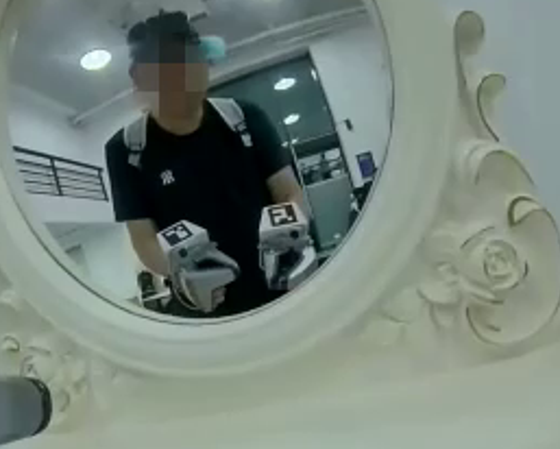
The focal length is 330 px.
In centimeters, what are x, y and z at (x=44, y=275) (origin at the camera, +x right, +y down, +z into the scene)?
(-25.6, 4.3, 30.5)

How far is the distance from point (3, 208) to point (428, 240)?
0.455 metres

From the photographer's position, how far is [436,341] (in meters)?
0.292

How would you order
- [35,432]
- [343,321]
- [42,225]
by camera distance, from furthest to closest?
[42,225] > [343,321] > [35,432]

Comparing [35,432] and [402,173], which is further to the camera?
[402,173]

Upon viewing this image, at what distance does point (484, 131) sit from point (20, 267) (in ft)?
1.603

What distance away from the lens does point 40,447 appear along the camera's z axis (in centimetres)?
27.1

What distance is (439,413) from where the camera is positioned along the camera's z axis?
0.775 feet

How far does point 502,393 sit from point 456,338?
65mm

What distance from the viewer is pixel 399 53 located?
0.309 metres

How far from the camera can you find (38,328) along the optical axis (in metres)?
0.306

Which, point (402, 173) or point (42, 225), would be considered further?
point (42, 225)

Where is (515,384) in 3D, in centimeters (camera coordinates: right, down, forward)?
(21.4, 12.3, 24.7)

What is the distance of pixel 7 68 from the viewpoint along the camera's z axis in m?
0.362

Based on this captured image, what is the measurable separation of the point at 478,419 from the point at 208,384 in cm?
24.3

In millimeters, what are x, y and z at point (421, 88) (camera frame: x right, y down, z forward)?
(122, -120, 289)

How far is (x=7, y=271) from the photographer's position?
0.304m

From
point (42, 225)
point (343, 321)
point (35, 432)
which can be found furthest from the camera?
point (42, 225)

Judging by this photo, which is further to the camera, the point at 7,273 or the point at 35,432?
the point at 7,273

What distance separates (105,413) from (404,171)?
0.398 meters

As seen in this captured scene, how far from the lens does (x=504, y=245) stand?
0.276m

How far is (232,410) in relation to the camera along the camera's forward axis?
29.8 centimetres

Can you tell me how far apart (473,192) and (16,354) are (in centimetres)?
52.7
